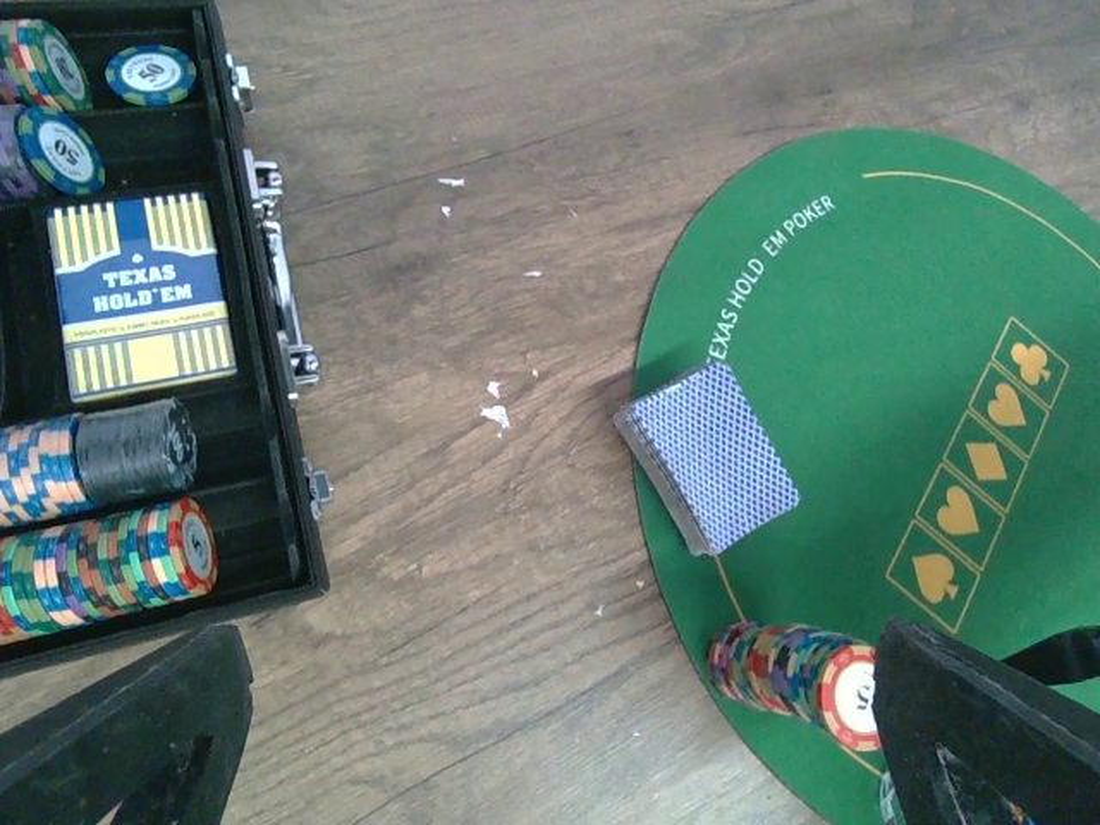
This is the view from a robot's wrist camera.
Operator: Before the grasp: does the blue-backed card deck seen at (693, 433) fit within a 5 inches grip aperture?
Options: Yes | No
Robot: Yes
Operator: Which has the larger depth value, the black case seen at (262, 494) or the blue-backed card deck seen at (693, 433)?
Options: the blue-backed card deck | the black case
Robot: the blue-backed card deck
